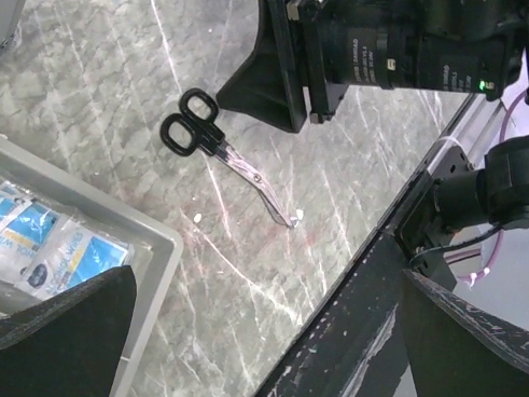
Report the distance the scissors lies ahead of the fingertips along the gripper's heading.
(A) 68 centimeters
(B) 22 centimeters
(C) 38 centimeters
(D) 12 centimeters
(B)

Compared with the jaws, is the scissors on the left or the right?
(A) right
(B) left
(B)

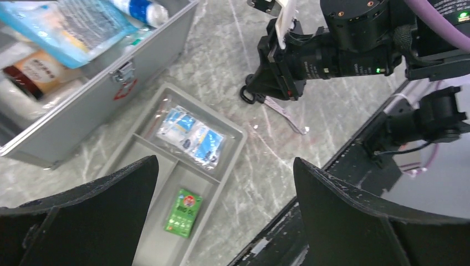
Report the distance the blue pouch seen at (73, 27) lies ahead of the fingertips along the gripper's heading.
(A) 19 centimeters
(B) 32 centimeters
(A)

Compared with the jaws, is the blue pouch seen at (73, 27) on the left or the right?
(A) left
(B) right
(A)

